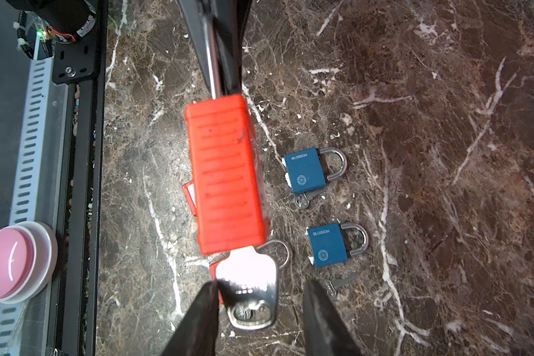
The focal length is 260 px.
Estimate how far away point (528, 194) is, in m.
0.27
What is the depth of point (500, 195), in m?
0.28
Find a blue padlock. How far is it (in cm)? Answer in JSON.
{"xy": [330, 253], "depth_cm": 26.9}
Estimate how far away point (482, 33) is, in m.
0.33
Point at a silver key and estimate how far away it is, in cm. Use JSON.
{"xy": [341, 283], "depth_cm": 27.0}
